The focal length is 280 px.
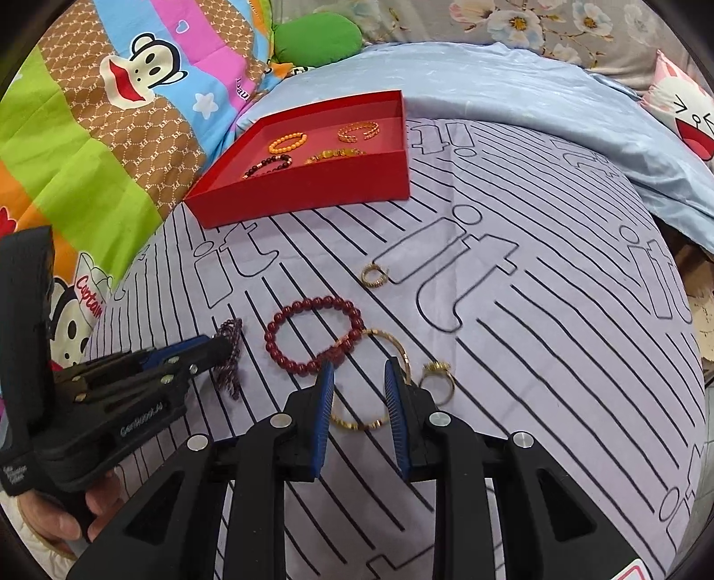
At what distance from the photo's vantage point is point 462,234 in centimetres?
20.0

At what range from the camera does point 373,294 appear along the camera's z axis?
187 millimetres

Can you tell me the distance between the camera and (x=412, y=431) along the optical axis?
0.078 meters

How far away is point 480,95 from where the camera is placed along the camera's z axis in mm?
316

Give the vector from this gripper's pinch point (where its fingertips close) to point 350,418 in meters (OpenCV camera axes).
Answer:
(-0.006, 0.030, 0.016)

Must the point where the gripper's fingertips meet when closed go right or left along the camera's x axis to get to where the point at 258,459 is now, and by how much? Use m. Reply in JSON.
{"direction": "left", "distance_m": 0.027}

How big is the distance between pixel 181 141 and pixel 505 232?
49.5cm

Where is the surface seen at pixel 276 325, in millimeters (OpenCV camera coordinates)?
(-57, 18, 188)

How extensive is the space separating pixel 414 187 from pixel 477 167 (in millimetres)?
78

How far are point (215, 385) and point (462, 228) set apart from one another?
0.727 ft

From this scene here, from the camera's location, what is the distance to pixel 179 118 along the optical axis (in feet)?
1.083

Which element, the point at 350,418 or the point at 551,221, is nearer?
the point at 350,418

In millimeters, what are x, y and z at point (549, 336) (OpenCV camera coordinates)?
(118, 22, 141)

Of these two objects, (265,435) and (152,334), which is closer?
(265,435)

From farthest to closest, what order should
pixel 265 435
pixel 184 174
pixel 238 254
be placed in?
pixel 184 174, pixel 238 254, pixel 265 435

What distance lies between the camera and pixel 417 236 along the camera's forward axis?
0.683 ft

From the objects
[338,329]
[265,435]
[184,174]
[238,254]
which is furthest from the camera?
[184,174]

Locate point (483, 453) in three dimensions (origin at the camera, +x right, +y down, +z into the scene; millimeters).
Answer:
(37, 46, 67)

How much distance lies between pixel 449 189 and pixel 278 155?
267 mm

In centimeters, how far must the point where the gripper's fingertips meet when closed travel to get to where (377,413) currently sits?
3.2

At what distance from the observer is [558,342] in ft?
0.450

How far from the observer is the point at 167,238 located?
1.001 feet

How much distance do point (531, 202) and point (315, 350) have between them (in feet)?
0.740

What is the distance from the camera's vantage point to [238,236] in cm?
26.3

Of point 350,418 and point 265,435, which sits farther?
point 350,418

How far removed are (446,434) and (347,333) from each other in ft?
0.351

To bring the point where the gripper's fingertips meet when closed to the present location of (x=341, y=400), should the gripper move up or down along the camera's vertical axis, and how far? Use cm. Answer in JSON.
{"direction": "down", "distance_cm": 2.1}
